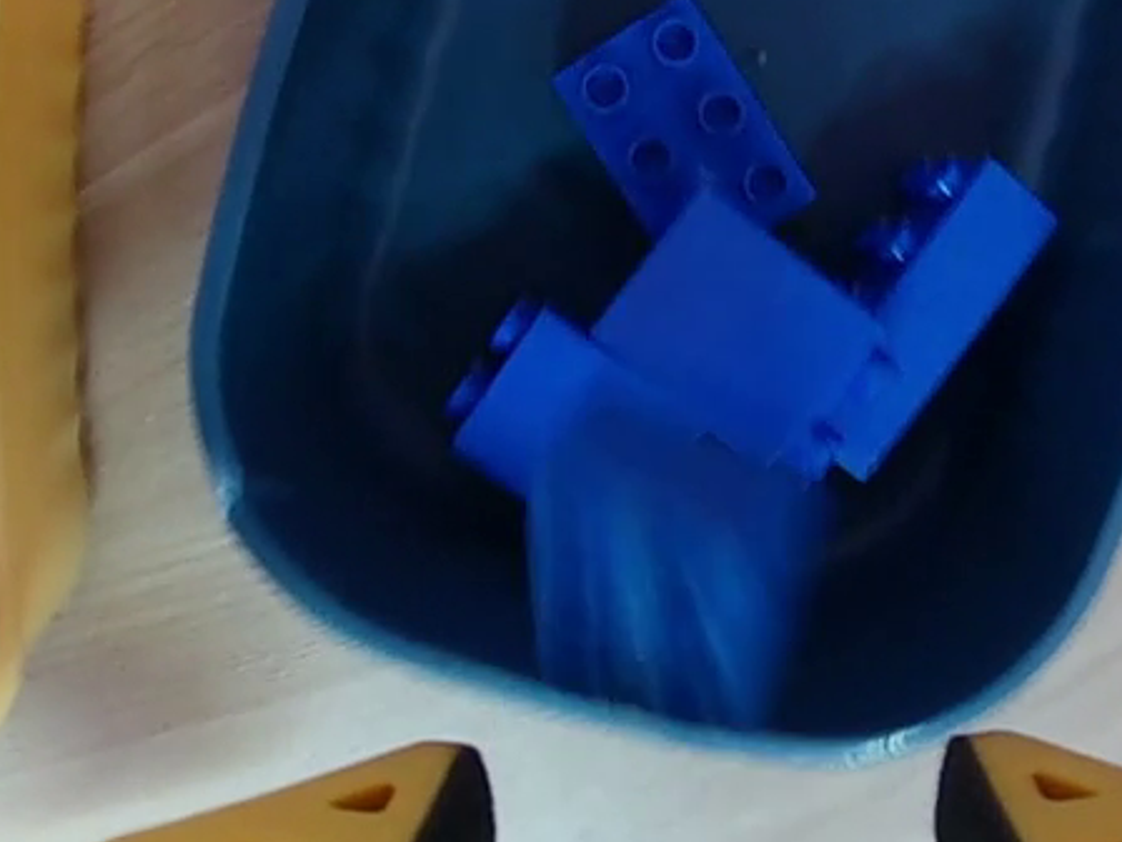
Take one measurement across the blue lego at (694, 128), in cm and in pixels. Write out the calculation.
Actual size: about 3.1 cm
Opposite edges: (615, 179), (753, 92)
Size in pixels = sqrt((753 - 615)^2 + (179 - 92)^2) = 163 px
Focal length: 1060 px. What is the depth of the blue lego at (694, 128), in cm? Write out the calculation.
Distance = focal length * actual size / size in pixels = 1060 * 3.1 / 163 = 20.2 cm
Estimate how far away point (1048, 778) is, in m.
0.08
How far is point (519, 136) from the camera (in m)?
0.22
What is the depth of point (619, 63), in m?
0.20
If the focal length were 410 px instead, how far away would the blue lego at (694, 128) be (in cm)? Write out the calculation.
Distance = focal length * actual size / size in pixels = 410 * 3.1 / 163 = 7.8 cm
